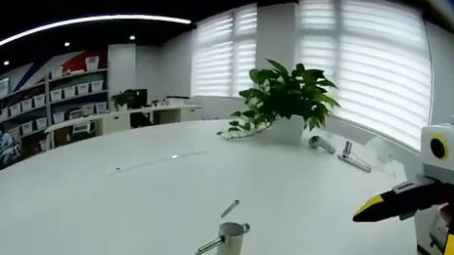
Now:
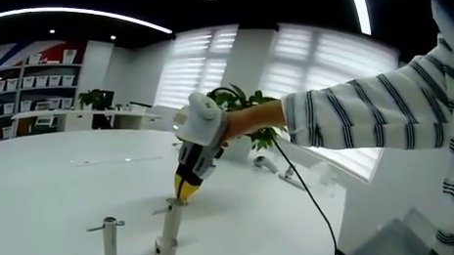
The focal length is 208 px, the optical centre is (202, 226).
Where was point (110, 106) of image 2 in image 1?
[146, 104]
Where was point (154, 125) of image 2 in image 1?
[195, 115]
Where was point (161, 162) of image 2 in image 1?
[208, 156]
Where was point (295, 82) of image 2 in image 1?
[331, 53]
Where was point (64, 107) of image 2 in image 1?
[99, 112]
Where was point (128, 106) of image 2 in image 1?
[165, 100]
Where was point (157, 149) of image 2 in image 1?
[199, 143]
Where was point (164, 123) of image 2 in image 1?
[205, 112]
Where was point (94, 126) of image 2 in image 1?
[133, 125]
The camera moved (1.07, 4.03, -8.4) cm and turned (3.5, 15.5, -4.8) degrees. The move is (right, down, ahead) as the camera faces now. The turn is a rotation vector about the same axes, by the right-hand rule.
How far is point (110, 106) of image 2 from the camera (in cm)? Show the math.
In image 1: (146, 104)
Lens distortion: too large to triangulate
Depth ≈ 295.8 cm
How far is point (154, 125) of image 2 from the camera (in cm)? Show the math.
In image 1: (195, 115)
Lens distortion: too large to triangulate
Depth ≈ 304.6 cm
